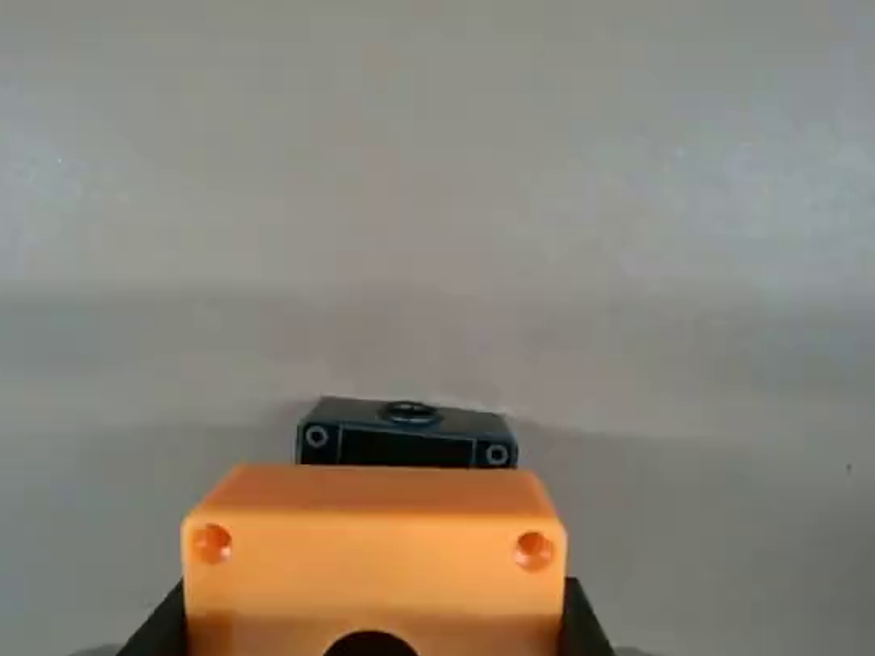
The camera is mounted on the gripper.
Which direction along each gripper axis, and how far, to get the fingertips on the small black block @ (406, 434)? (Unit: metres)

Right: 0.004 m, up: 0.031 m and forward: 0.045 m.

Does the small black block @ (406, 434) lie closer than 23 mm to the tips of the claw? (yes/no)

No.

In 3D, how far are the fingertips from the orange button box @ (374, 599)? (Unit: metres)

0.029 m.

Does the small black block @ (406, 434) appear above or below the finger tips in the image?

Above.

